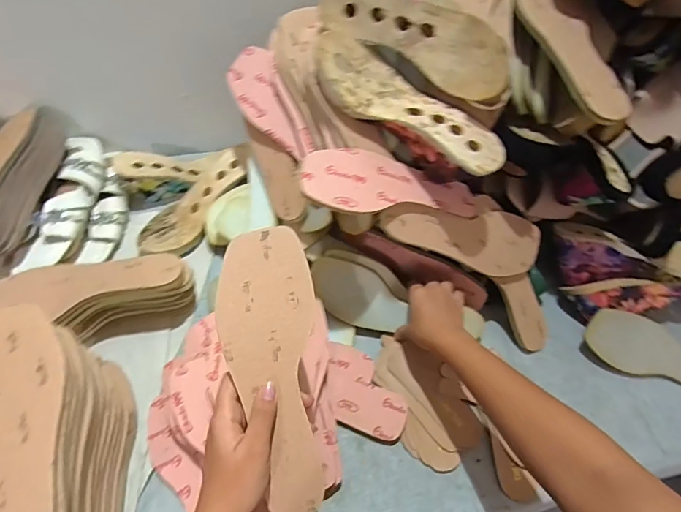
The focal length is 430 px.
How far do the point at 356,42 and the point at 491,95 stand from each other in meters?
0.174

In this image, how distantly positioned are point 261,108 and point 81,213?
30.5 cm

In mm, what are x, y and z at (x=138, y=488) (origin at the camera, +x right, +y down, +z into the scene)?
(-234, 269, 502)

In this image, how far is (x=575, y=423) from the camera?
1.247 feet

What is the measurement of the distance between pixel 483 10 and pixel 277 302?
442 mm

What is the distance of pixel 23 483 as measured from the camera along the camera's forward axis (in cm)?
34.8

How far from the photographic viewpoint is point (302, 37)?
57.2cm

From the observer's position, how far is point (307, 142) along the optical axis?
0.573 metres

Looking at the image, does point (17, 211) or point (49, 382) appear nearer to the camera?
point (49, 382)

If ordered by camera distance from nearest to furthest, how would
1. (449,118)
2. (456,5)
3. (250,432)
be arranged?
(250,432)
(449,118)
(456,5)

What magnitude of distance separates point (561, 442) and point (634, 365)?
0.347 m

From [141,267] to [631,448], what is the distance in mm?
676

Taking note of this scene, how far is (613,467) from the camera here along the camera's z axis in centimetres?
33.3

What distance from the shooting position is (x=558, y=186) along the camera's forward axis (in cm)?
58.5

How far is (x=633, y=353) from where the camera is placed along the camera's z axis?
62.5 centimetres

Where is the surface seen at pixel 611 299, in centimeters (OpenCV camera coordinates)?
(39.6, 6.3, 63.2)

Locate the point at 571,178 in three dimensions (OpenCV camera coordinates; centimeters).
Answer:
(29.9, -10.0, 56.1)

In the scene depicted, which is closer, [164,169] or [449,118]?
[449,118]

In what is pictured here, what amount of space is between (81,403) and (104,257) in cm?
29.9

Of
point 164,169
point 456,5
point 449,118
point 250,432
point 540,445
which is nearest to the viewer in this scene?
point 250,432

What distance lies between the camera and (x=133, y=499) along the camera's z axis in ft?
1.633

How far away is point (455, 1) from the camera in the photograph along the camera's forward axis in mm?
553

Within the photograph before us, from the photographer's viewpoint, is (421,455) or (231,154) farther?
(231,154)
